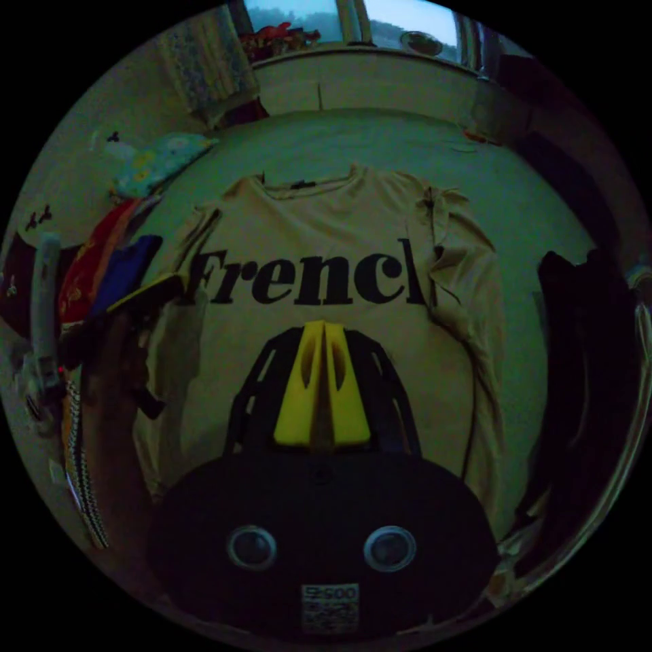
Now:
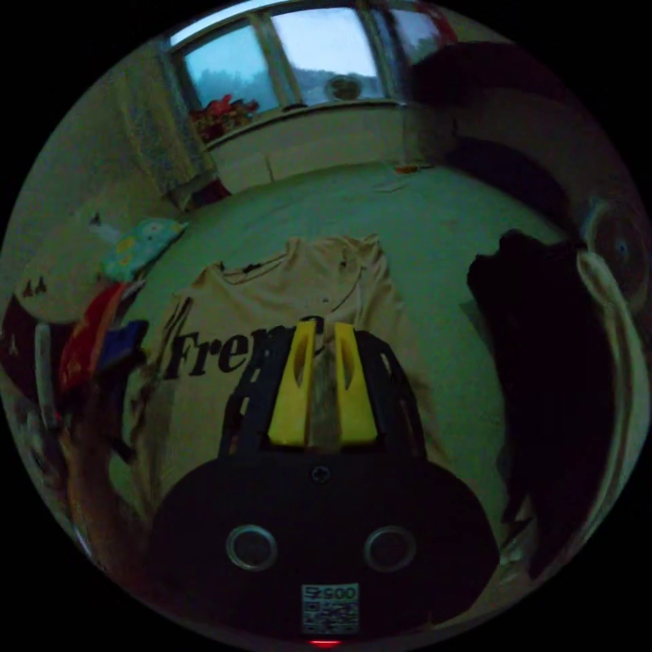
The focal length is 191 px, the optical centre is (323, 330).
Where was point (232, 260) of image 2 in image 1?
[272, 176]
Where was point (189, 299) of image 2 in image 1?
[217, 212]
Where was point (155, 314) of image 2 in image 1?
[171, 228]
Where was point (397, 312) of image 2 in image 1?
[479, 279]
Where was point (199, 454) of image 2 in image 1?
[216, 402]
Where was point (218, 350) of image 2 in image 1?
[253, 274]
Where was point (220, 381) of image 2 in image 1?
[253, 313]
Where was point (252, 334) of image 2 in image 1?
[303, 261]
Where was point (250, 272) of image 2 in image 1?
[300, 189]
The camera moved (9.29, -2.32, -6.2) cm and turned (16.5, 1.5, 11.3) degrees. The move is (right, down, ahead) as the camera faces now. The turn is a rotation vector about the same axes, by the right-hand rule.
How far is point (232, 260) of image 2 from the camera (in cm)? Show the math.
Same point in image 1: (272, 176)
Lens distortion: too large to triangulate
Depth by eye ≈ 59.4 cm
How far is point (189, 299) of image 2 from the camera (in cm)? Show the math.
Same point in image 1: (217, 212)
Lens distortion: too large to triangulate
Depth by eye ≈ 49.9 cm
